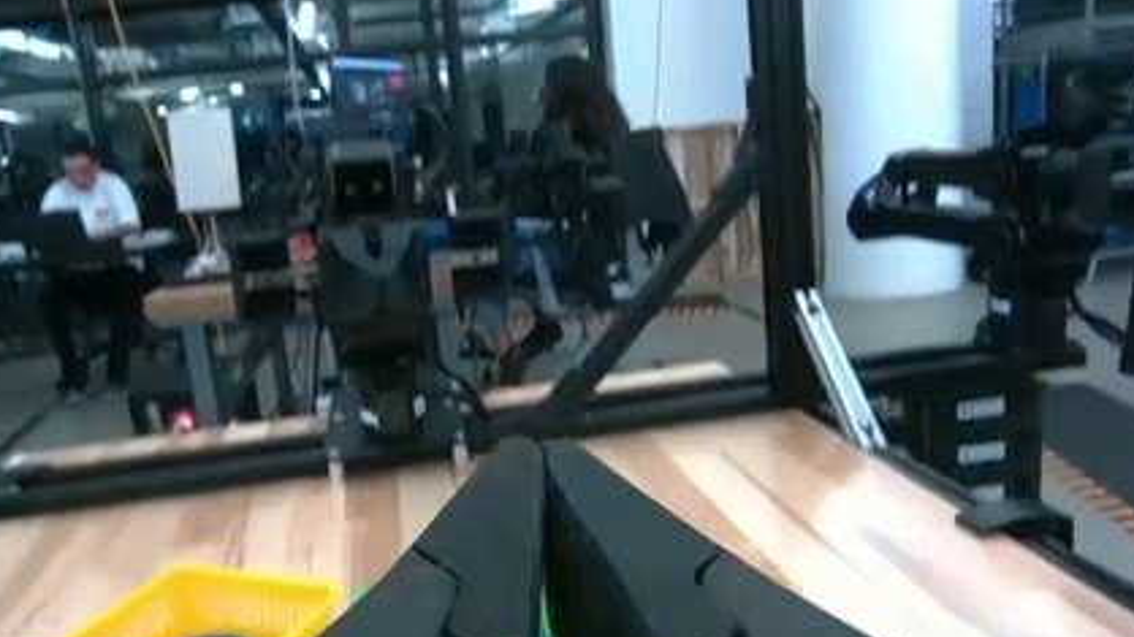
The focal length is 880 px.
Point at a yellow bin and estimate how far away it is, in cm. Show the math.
Pixel: (199, 600)
Edge pixels: (199, 565), (199, 635)
Apparent size = 635 - 565 = 70 px
Physical size ≈ 3.8 cm
Distance = focal length × physical size / apparent size = 880 × 3.8 / 70 = 47.8 cm
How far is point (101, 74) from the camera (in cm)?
401.1
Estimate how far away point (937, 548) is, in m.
0.525
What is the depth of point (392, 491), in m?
0.706
